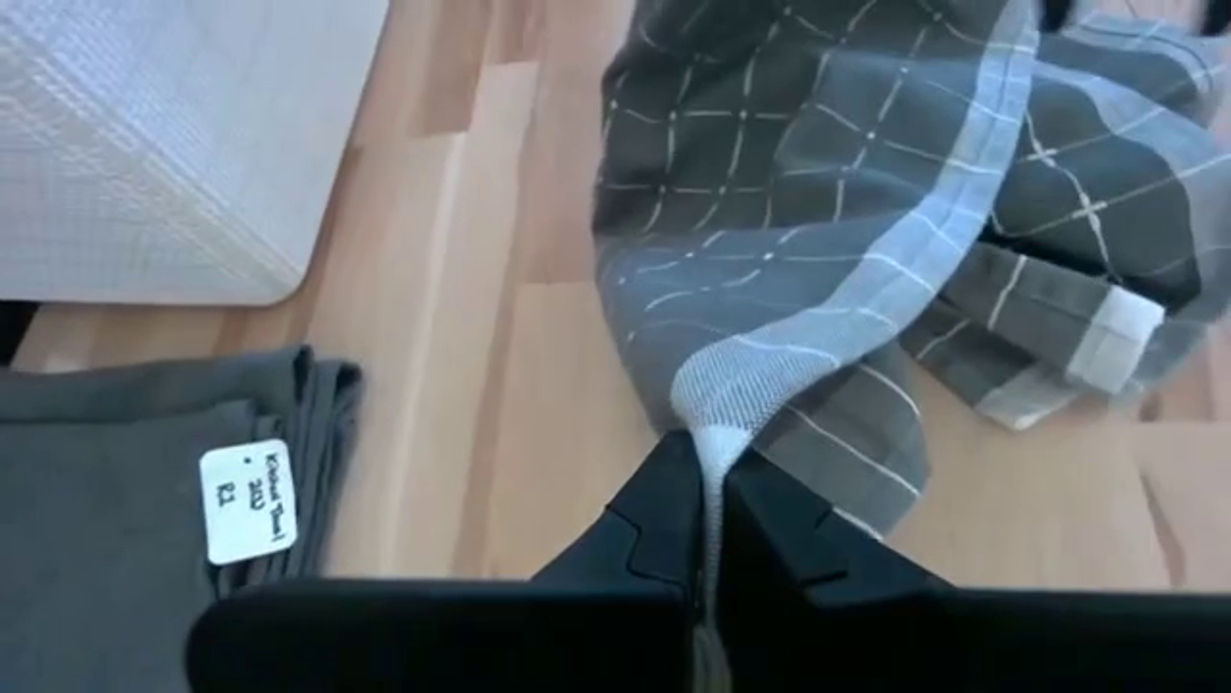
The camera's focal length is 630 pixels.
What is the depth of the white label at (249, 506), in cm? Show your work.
Real size ≈ 4.9 cm
Opposite edges: (243, 446), (254, 555)
Apparent size = √((254 - 243)² + (555 - 446)²) = 110 px
Depth = focal length × real size / apparent size = 630 × 4.9 / 110 = 28.1 cm
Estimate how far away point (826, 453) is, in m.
0.217
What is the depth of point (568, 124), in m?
0.368
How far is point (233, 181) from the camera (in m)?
0.282
